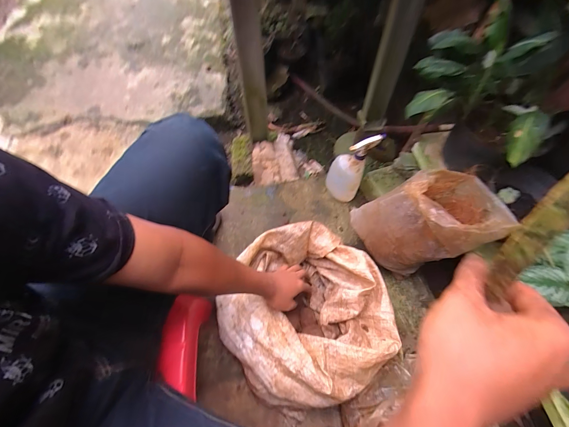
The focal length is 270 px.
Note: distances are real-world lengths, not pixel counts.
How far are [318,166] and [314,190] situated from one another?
0.17 metres

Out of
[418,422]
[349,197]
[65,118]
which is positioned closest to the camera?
[418,422]

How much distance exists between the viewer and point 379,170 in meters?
0.88

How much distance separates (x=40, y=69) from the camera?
3.719 ft

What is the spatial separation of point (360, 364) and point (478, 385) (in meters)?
0.44

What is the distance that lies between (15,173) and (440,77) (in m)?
0.75

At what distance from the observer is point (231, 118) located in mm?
1123

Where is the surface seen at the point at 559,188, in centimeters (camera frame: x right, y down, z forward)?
(16.1, -1.5, 15.7)

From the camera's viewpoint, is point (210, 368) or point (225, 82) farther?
point (225, 82)

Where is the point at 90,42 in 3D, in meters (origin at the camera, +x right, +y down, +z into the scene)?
(-0.924, -0.817, 1.286)

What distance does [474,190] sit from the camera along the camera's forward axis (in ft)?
2.00

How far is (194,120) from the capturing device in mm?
409

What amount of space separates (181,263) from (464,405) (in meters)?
0.33

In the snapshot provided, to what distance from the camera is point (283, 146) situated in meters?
1.00

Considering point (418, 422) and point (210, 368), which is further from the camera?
point (210, 368)

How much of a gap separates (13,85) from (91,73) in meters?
0.33

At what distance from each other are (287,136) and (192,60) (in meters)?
0.60

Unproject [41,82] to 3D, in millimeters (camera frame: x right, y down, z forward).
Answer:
(-1013, -549, 1132)

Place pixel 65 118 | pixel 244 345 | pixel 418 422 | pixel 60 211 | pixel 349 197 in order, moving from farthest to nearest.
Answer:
pixel 65 118 > pixel 349 197 > pixel 244 345 > pixel 60 211 > pixel 418 422

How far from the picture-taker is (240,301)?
25.51 inches

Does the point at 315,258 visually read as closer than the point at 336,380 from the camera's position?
No

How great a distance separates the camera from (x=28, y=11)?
55.68 inches

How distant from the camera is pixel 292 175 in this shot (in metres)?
0.95
